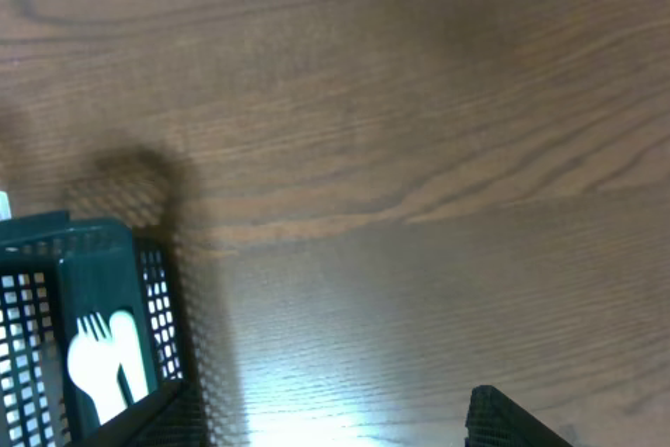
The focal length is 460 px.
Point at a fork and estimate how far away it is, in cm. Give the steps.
Location: (92, 357)
Opposite edges: (71, 376), (120, 363)
Apparent size = sqrt((120 - 71)**2 + (376 - 363)**2) = 51 px
True size ~ 4.3 cm
Depth = focal length * true size / apparent size = 460 * 4.3 / 51 = 38.8 cm
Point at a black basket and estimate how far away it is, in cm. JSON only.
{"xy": [58, 269], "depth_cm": 38.9}
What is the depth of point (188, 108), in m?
0.385
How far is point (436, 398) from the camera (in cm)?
37.1
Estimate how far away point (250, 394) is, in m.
0.384
